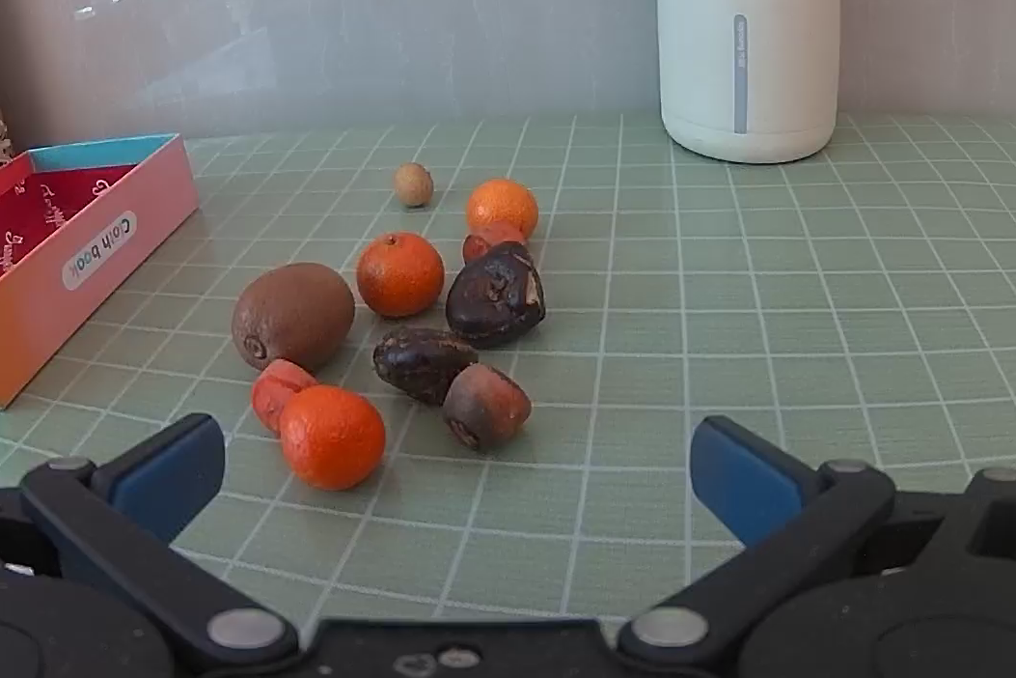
To reach the small tan nut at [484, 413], the kiwi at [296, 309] would have to move horizontally in the image, toward the right.
Vertical direction in the photo, the kiwi to the small tan nut: down.
